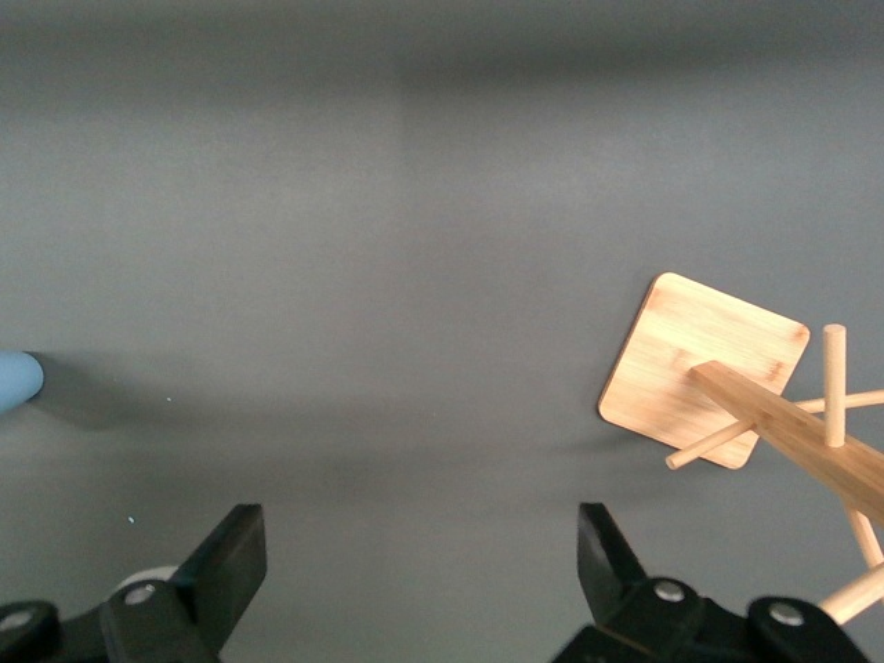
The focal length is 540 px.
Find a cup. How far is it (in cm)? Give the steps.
Location: (15, 381)
Edge pixels: (22, 351), (22, 404)
Apparent size = 404 - 351 = 53 px
Physical size ≈ 5.8 cm
Depth = focal length * physical size / apparent size = 540 * 5.8 / 53 = 59.1 cm
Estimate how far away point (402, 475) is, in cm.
58.6
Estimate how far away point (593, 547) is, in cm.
13.1
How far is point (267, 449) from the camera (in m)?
0.591
